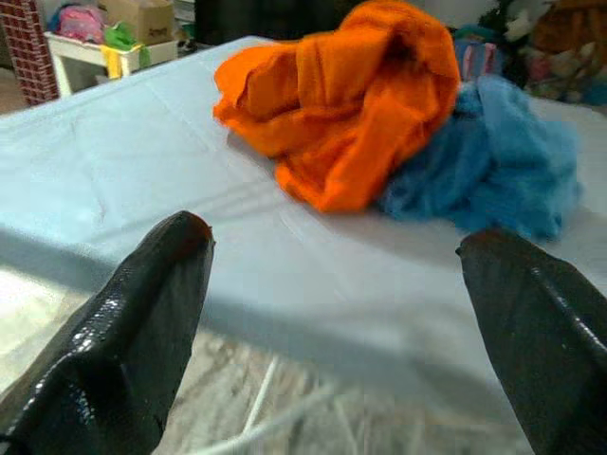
point-to-point distance pixel (267,245)–pixel (155,81) (cm)	34.2
farther from camera (pixel (157,175) vs pixel (383,347))	pixel (157,175)
relative depth pixel (571,237) wrt pixel (547,339) (cm)	23.0
pixel (267,245) range from camera (cm)	23.8
estimated 3D distance, pixel (571,237) to pixel (157,175) (cm)	32.1
line length pixel (547,339) to pixel (383,347) (cm)	12.4
lens-to-pixel (155,81) distance (cm)	47.3
pixel (93,181) depth estimate (cm)	27.2
